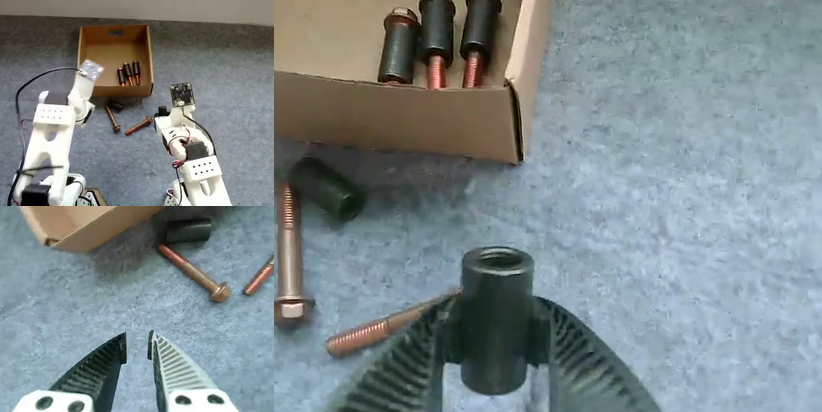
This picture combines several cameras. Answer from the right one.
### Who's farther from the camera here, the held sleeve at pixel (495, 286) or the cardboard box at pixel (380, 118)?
cardboard box

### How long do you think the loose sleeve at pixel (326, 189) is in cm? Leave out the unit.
3.7

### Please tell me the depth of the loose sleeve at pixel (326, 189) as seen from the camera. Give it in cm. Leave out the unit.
20.6

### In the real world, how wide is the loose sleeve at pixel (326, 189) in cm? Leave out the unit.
1.9

